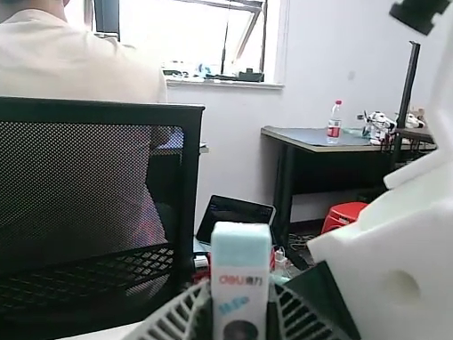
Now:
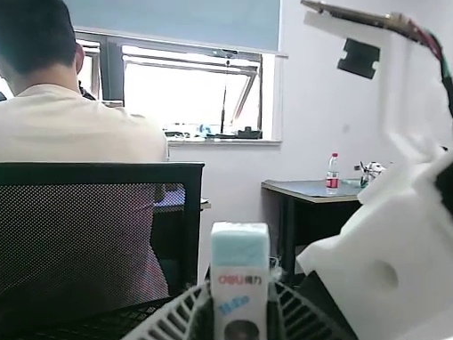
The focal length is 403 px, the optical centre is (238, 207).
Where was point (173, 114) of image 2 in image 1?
[172, 50]
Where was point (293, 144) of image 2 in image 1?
[295, 89]
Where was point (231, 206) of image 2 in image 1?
[229, 152]
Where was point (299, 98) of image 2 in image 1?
[305, 39]
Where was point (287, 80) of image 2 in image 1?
[294, 19]
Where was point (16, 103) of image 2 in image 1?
[2, 31]
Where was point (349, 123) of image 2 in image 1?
[355, 68]
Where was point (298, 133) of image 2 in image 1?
[302, 77]
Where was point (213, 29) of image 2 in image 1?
out of view
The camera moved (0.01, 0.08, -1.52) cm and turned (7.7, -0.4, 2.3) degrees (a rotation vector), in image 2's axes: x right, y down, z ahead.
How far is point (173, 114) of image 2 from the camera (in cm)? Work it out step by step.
Match in image 1: (172, 50)
Lens distortion: small
Corrected for the turn = (172, 50) rotated by (-7.7, 0.4, -2.3) degrees = (173, 112)
Parallax in y = 112 − 114 = -2 px, too small to triangulate
Estimated depth ≈ 239.3 cm
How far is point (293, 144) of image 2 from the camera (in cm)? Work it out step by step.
Match in image 1: (295, 89)
Lens distortion: small
Corrected for the turn = (295, 89) rotated by (-7.7, 0.4, -2.3) degrees = (293, 144)
Parallax in x = 293 − 293 = 0 px, too small to triangulate
Estimated depth ≈ 265.1 cm
